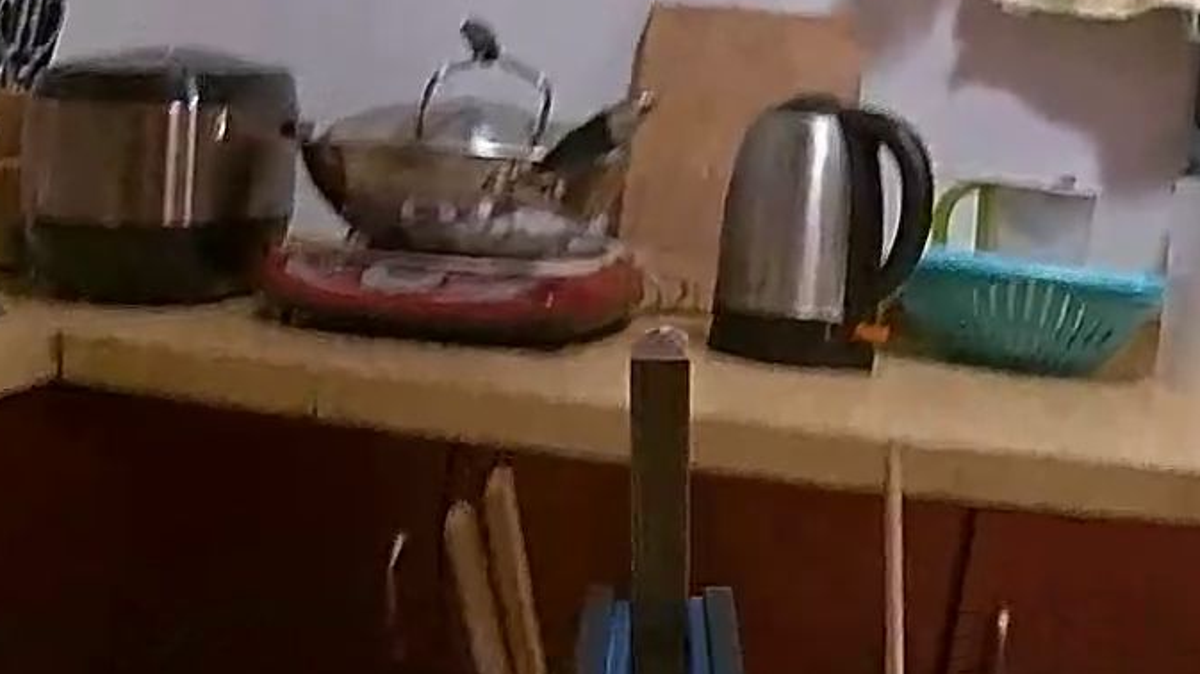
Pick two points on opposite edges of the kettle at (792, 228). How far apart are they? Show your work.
Actual size ≈ 18.1 cm
Edges: (720, 220), (926, 245)
Size in pixels = √((926 - 720)² + (245 - 220)²) = 208 px
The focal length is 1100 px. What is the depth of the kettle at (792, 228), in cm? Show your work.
Distance from the camera = focal length × actual size / size in pixels = 1100 × 18.1 / 208 = 95.7 cm
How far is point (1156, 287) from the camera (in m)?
0.96
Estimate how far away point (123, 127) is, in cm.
89.8
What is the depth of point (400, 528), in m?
0.79
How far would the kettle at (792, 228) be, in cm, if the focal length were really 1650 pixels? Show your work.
Distance from the camera = focal length × actual size / size in pixels = 1650 × 18.1 / 208 = 143.6 cm
